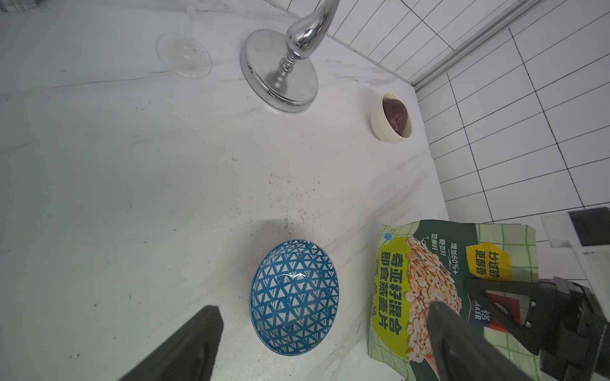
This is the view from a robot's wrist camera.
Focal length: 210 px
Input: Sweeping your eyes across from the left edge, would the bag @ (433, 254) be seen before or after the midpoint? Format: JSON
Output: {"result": "after"}
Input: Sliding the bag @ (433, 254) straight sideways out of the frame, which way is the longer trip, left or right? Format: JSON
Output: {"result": "left"}
